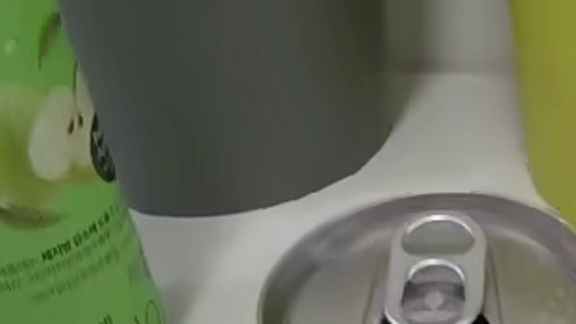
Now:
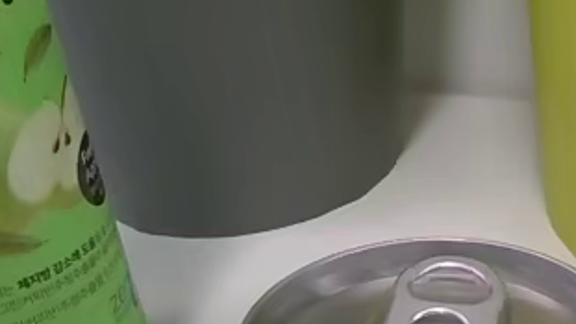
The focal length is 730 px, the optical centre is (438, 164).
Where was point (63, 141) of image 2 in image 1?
[77, 122]
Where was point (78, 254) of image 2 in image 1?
[95, 227]
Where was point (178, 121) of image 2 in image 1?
[177, 105]
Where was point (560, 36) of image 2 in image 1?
[536, 8]
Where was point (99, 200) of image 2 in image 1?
[110, 177]
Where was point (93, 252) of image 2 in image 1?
[108, 225]
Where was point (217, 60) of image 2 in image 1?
[212, 44]
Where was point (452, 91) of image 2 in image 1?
[437, 70]
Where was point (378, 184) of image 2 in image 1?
[370, 159]
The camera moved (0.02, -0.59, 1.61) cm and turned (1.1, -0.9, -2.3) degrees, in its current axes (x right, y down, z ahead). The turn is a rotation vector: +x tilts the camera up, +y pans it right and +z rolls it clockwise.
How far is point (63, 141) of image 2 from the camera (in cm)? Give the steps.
Same point in image 1: (77, 122)
Lens distortion: small
With the camera's turn undone = (77, 122) rotated by (-1.1, 0.9, 2.3) degrees = (93, 122)
Parallax in x = 93 - 63 = 30 px
Pixels from centre = 93 - 438 = -345 px
Depth = (focal length * move right - pixels from centre * move ahead) / parallax = (730 * 0.02 - (-345) * 1.61) / 30 = (14.6 - (-555.45)) / 30 = 570.05 / 30 = 19.0 cm
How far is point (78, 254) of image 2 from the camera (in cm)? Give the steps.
Same point in image 1: (95, 227)
Lens distortion: small
With the camera's turn undone = (95, 227) rotated by (-1.1, 0.9, 2.3) degrees = (106, 227)
Parallax in x = 106 - 78 = 28 px
Pixels from centre = 106 - 438 = -332 px
Depth = (focal length * move right - pixels from centre * move ahead) / parallax = (730 * 0.02 - (-332) * 1.61) / 28 = (14.6 - (-534.52)) / 28 = 549.12 / 28 = 19.6 cm
